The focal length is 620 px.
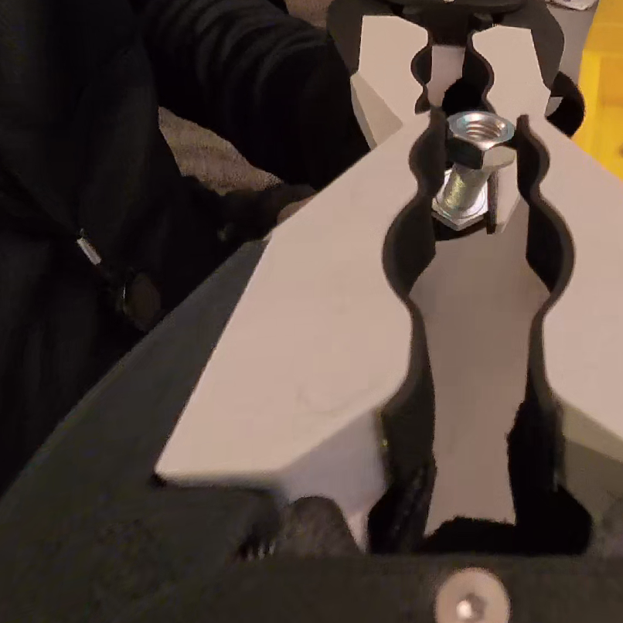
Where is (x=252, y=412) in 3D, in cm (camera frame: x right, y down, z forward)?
(-0.5, 1.0, 7.7)

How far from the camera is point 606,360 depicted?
0.071 m

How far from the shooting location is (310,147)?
383 mm

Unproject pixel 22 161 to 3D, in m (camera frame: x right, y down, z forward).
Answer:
(-0.115, -0.067, 0.295)

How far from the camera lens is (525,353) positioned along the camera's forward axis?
1.243 feet

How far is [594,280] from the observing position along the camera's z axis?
0.081 metres

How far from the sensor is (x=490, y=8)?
0.736ft

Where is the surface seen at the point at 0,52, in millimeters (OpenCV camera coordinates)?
(-128, -114, 293)

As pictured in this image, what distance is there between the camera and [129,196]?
1.157ft

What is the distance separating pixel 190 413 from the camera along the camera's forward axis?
7.8 centimetres

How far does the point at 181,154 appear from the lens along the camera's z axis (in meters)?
1.673

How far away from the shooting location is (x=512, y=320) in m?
0.394
